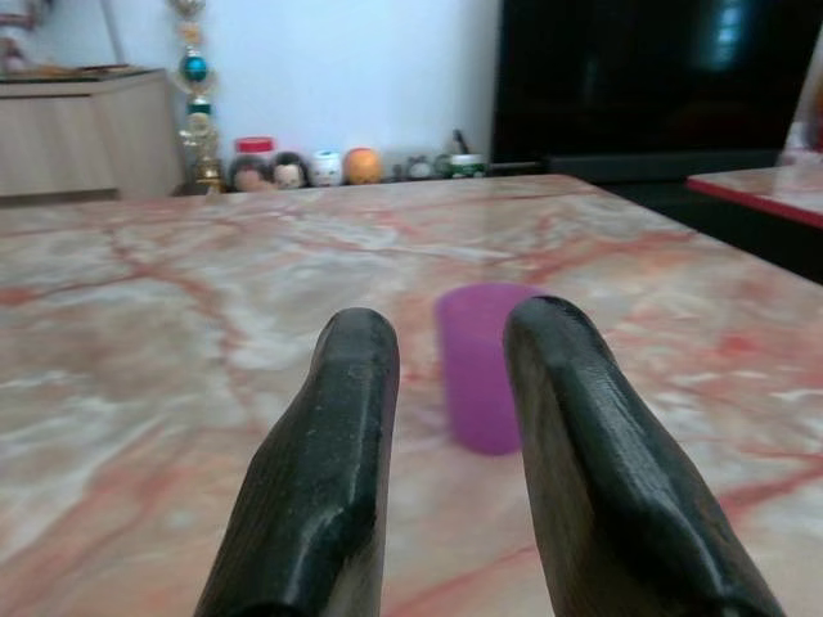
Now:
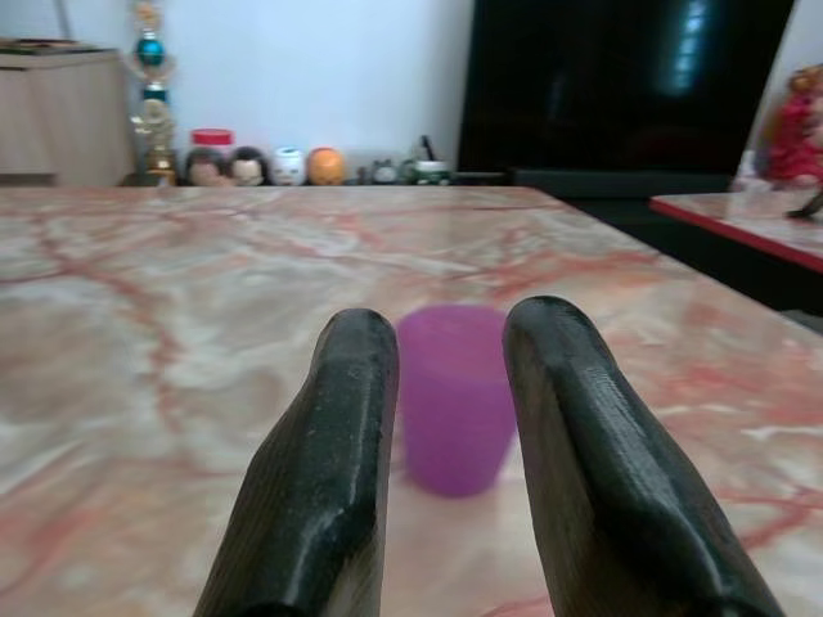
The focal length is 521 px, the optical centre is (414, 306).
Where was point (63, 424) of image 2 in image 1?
[152, 402]
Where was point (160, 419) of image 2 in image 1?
[232, 395]
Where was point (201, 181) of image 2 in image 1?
[245, 187]
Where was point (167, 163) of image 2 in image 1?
[214, 172]
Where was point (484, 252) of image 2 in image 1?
[518, 239]
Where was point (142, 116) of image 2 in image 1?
[189, 129]
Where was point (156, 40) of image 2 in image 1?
[199, 57]
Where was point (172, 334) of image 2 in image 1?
[236, 324]
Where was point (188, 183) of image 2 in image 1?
[234, 189]
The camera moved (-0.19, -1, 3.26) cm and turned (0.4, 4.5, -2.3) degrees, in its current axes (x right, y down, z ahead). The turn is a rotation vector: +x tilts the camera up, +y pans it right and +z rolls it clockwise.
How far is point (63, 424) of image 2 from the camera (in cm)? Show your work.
In image 1: (152, 402)
Lens distortion: small
Corrected for the turn = (152, 402) rotated by (-0.4, -4.5, 2.3) degrees = (94, 398)
Parallax in x = 94 - 63 = 31 px
Pixels from centre = 94 - 414 = -320 px
Depth = (focal length * move right - pixels from centre * move ahead) / parallax = (521 * (-0.19) - (-320) * 3.26) / 31 = (-98.99 - (-1043.2)) / 31 = 944.21 / 31 = 30.5 cm
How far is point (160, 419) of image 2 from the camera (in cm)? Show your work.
In image 1: (232, 395)
Lens distortion: small
Corrected for the turn = (232, 395) rotated by (-0.4, -4.5, 2.3) degrees = (181, 393)
Parallax in y = 393 - 419 = -26 px
Pixels from centre = 393 - 306 = 87 px
Depth = (focal length * move down - pixels from centre * move ahead) / parallax = (521 * (-1) - 87 * 3.26) / (-26) = (-521 - 283.62) / (-26) = -804.62 / (-26) = 30.9 cm
